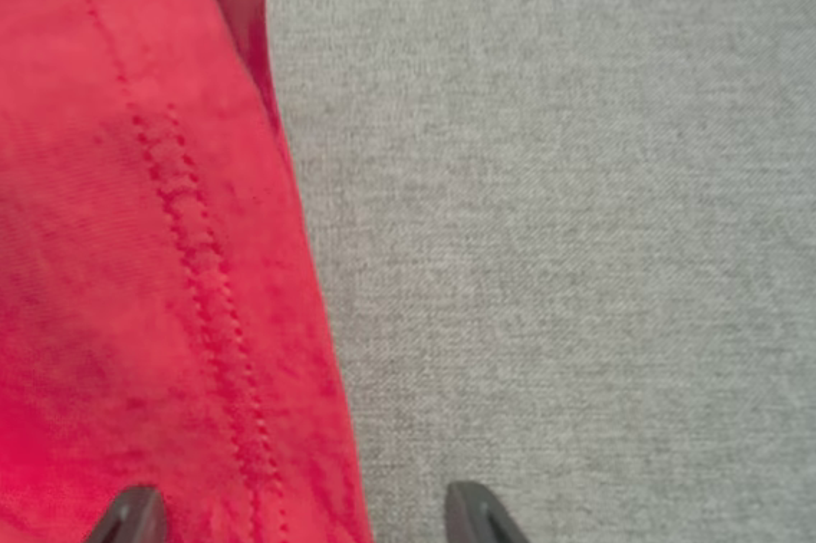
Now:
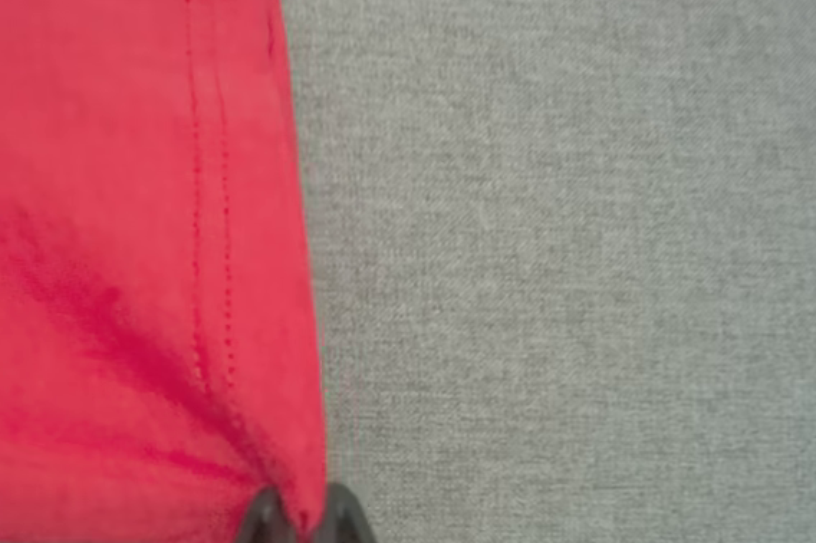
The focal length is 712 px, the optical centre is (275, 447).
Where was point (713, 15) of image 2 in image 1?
out of view
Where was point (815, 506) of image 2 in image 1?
out of view
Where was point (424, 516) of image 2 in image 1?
out of view
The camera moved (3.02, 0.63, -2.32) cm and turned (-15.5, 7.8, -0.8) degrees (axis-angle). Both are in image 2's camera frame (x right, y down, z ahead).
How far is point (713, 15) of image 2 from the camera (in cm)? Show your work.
In image 1: out of view, so can't triangulate
Depth ≈ 16.7 cm
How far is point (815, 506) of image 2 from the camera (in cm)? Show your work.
In image 1: out of view, so can't triangulate
Depth ≈ 15.5 cm
